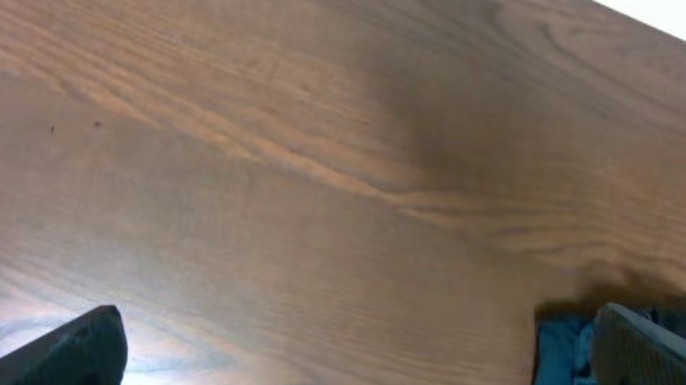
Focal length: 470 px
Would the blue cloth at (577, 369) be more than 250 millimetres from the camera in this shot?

Yes

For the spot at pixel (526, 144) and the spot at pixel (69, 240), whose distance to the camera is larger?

The spot at pixel (526, 144)

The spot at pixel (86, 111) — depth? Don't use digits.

Four hundred forty-five millimetres

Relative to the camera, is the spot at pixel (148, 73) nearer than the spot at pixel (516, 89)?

Yes

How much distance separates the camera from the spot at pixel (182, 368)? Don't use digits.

Four hundred twenty millimetres

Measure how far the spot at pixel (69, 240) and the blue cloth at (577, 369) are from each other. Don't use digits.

Four hundred seventy-nine millimetres

